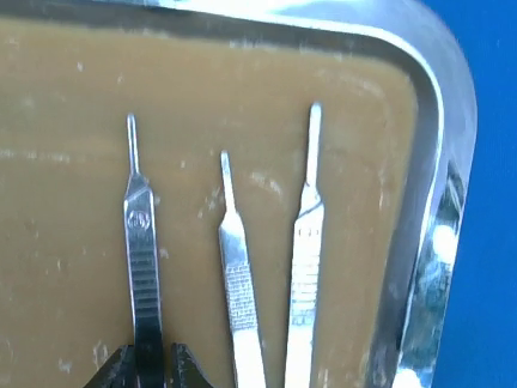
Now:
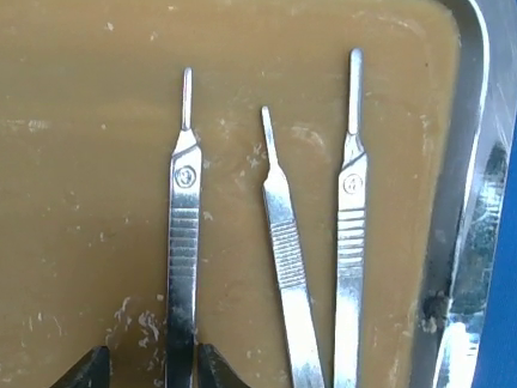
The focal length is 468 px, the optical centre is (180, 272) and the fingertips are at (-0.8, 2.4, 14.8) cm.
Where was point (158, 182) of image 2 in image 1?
[117, 217]
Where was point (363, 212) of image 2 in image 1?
[318, 261]
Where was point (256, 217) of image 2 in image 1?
[212, 258]
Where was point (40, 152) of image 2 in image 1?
[3, 180]
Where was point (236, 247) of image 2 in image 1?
[190, 286]
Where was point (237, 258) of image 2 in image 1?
[191, 297]
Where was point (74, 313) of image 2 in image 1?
[27, 337]
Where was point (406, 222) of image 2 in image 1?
[360, 274]
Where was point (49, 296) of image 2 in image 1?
[3, 319]
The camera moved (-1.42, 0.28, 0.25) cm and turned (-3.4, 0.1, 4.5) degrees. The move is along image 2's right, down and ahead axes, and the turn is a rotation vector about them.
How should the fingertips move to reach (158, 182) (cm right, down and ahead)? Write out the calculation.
Match in image 1: (117, 217)
Lens distortion: small
With the camera's turn undone = (117, 217) rotated by (3.4, -0.1, -4.5) degrees = (110, 194)
Parallax in x = 110 - 158 = -48 px
Pixels from centre = 110 - 180 = -70 px
Depth = (focal length * move right - pixels from centre * move ahead) / parallax = (468 * (-1.42) - (-70) * 0.25) / (-48) = (-664.56 - (-17.5)) / (-48) = -647.06 / (-48) = 13.5 cm
Right of the camera = (x - centre x) * depth / focal length = (158 - 180) * 13.5 / 468 = -0.6 cm
Down from the camera = (y - centre y) * depth / focal length = (182 - 272) * 13.5 / 468 = -2.6 cm
Offset = (right, down, depth) - fingertips = (-0.6, -2.6, 13.5) - (-0.8, 2.4, 14.8) = (0.2, -5.0, -1.3) cm
If I closed now, would that point be between the fingertips? no
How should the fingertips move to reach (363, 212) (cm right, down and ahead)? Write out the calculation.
Match in image 1: (318, 261)
Lens distortion: small
With the camera's turn undone = (318, 261) rotated by (3.4, -0.1, -4.5) degrees = (315, 222)
Parallax in x = 315 - 363 = -48 px
Pixels from centre = 315 - 180 = 135 px
Depth = (focal length * move right - pixels from centre * move ahead) / parallax = (468 * (-1.42) - 135 * 0.25) / (-48) = (-664.56 - 33.75) / (-48) = -698.31 / (-48) = 14.5 cm
Right of the camera = (x - centre x) * depth / focal length = (363 - 180) * 14.5 / 468 = 5.7 cm
Down from the camera = (y - centre y) * depth / focal length = (212 - 272) * 14.5 / 468 = -1.9 cm
Offset = (right, down, depth) - fingertips = (5.7, -1.9, 14.5) - (-0.8, 2.4, 14.8) = (6.5, -4.3, -0.3) cm
If I closed now, would that point be between the fingertips? no
